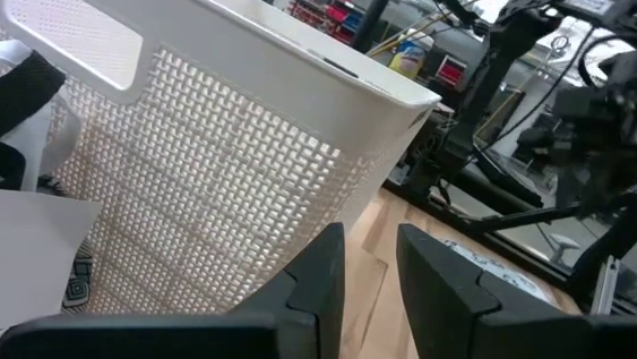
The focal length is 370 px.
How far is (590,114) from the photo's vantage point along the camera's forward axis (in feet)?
1.21

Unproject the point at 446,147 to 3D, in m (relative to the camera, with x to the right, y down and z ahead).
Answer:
(0.243, -0.060, 0.683)

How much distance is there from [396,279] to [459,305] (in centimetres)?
43.2

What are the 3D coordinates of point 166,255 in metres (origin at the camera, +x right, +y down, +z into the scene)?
(-0.075, 0.038, 0.186)

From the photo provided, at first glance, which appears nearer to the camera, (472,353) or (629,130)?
(472,353)

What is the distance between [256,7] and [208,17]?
1.318ft

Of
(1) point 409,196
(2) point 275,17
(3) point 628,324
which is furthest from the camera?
(1) point 409,196

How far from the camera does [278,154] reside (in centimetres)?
14.8

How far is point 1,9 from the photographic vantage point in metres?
0.17

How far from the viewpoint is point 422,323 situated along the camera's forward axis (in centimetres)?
8.4

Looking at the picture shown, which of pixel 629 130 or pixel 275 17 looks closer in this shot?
pixel 629 130

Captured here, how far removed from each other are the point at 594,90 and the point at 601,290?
51.3 centimetres

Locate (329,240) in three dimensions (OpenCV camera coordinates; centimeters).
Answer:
(0.3, 1.5, 9.2)

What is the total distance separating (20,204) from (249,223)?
0.258 ft

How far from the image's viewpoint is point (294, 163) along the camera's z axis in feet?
0.48

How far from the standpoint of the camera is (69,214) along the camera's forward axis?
14.1 centimetres

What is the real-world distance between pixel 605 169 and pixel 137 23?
1.466 feet

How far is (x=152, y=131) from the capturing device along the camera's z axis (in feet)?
0.55

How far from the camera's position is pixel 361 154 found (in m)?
0.14

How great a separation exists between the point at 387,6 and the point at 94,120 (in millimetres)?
1185

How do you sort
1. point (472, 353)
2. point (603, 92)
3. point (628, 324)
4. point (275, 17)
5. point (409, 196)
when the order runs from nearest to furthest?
point (628, 324), point (472, 353), point (603, 92), point (275, 17), point (409, 196)

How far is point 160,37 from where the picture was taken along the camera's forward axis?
0.15 m

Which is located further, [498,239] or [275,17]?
[498,239]
